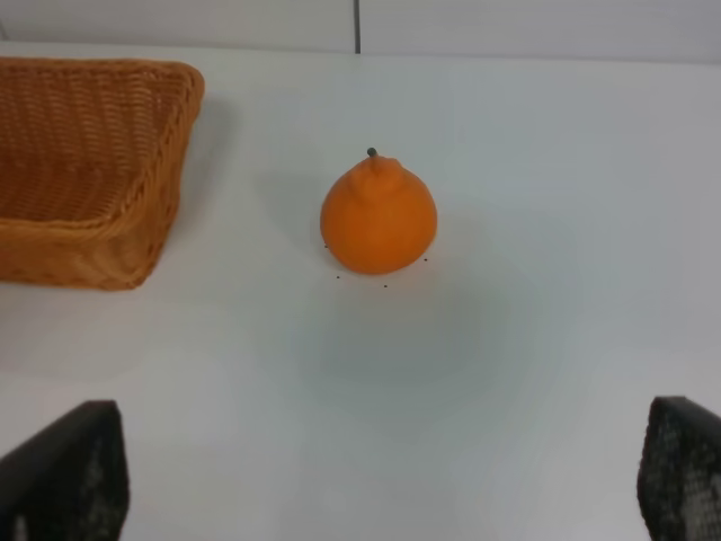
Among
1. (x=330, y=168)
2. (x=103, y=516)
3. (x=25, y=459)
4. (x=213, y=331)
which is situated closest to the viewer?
(x=25, y=459)

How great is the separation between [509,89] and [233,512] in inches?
17.72

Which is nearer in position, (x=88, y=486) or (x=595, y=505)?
(x=88, y=486)

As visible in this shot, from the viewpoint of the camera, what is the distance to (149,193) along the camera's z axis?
0.446m

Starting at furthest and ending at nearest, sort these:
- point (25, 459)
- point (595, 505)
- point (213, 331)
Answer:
point (213, 331) → point (595, 505) → point (25, 459)

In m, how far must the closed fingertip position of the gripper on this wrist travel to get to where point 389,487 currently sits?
0.291

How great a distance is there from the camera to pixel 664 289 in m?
0.480

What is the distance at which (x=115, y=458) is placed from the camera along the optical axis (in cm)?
12.0

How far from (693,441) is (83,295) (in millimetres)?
466

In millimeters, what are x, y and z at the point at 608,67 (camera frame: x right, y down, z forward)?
(235, -195, 661)

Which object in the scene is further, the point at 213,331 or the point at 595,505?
the point at 213,331

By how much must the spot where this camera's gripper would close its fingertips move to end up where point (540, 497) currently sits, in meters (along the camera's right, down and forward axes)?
(0.097, 0.097, 0.267)

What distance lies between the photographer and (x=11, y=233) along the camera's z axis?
42.5cm

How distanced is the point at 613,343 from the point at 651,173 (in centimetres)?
17.9

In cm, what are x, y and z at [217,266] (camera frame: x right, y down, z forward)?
(-10.8, -0.4, 51.4)

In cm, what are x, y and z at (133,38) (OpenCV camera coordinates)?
(-24.5, -24.9, 74.0)

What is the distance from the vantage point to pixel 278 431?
42.2 cm

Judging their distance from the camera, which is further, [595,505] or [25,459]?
[595,505]

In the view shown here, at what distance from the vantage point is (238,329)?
1.556 feet

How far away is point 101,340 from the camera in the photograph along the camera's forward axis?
47.4cm

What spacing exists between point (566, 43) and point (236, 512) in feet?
1.739

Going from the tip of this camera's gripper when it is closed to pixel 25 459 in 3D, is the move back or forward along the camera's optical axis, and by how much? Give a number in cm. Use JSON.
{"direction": "back", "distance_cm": 2.5}

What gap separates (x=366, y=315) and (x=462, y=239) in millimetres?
101

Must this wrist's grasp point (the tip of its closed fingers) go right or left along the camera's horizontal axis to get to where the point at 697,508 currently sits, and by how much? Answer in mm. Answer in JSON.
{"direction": "right", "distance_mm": 51}

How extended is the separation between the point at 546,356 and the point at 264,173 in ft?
0.919

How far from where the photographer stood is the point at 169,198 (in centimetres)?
50.2

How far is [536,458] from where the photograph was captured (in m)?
0.403
